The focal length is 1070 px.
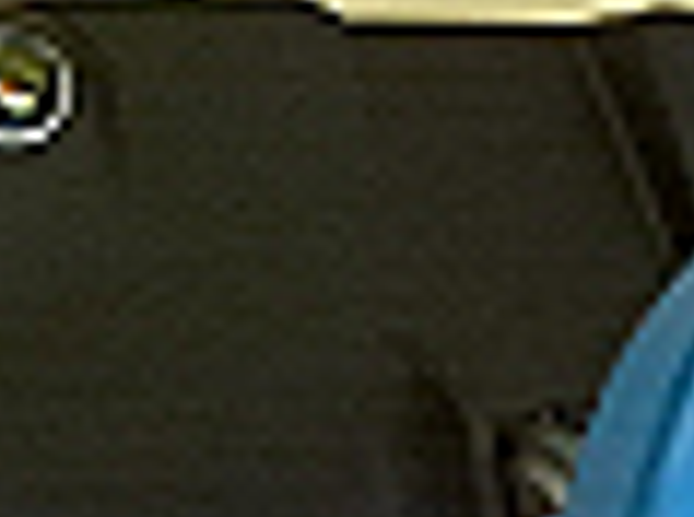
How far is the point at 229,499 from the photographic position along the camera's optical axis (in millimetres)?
457

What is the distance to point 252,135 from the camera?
51.8 cm

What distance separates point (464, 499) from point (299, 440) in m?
0.076

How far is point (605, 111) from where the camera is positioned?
0.649m

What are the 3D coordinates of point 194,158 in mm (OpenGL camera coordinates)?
(-71, 48, -506)

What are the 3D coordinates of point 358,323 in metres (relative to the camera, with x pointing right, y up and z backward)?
(0.006, -0.030, -0.496)

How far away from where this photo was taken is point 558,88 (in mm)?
649

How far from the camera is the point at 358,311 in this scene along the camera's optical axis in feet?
1.635

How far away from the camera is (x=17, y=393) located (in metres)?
0.454

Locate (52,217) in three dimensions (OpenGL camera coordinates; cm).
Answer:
(-13.0, 1.9, -48.1)

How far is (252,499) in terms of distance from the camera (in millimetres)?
458

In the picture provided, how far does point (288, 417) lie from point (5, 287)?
0.133m

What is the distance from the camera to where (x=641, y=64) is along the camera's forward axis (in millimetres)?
633

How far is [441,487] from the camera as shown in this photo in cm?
47.1

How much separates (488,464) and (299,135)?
18.7 centimetres

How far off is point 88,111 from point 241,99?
0.073 metres

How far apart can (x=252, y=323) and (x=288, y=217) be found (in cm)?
5.6

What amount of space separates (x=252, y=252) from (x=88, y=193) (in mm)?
79
